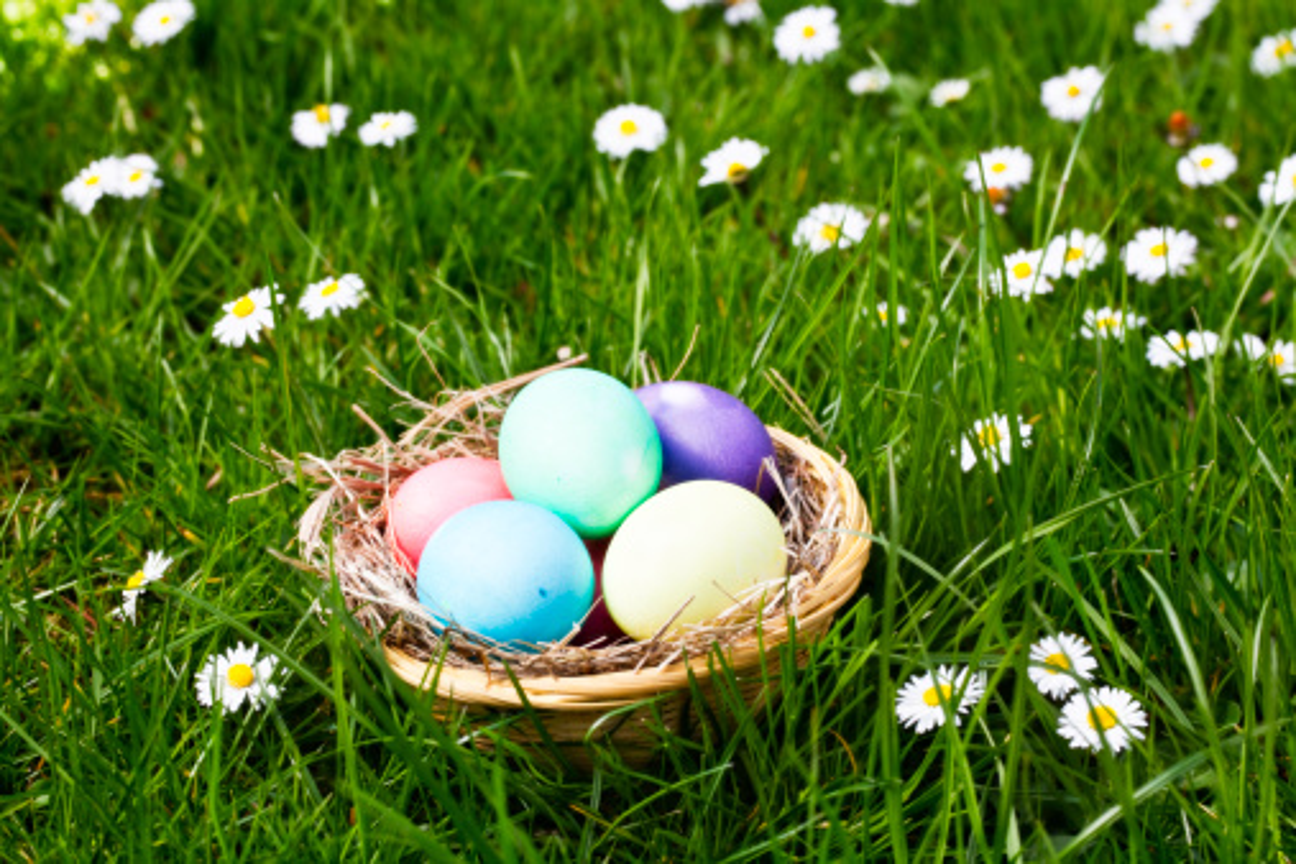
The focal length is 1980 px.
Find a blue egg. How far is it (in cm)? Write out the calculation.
Pixel: (507, 573)
Edge pixels: (420, 561), (591, 586)
Apparent span = √((591 - 420)² + (586 - 561)²) = 173 px
Real span ≈ 5.0 cm
Distance = focal length · real span / apparent span = 1980 · 5.0 / 173 = 57.2 cm
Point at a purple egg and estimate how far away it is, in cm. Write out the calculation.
Pixel: (709, 435)
Edge pixels: (637, 389), (775, 484)
Apparent span = √((775 - 637)² + (484 - 389)²) = 168 px
Real span ≈ 5.3 cm
Distance = focal length · real span / apparent span = 1980 · 5.3 / 168 = 62.5 cm
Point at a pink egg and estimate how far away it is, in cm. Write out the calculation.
Pixel: (440, 502)
Edge pixels: (392, 535), (494, 461)
Apparent span = √((494 - 392)² + (535 - 461)²) = 126 px
Real span ≈ 4.0 cm
Distance = focal length · real span / apparent span = 1980 · 4.0 / 126 = 62.9 cm
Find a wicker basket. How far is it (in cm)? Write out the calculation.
Pixel: (668, 683)
Edge pixels: (479, 740), (867, 555)
Apparent span = √((867 - 479)² + (740 - 555)²) = 430 px
Real span ≈ 11.9 cm
Distance = focal length · real span / apparent span = 1980 · 11.9 / 430 = 54.8 cm
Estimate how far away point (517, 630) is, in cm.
57.1
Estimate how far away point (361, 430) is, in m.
0.70
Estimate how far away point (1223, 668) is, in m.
0.58
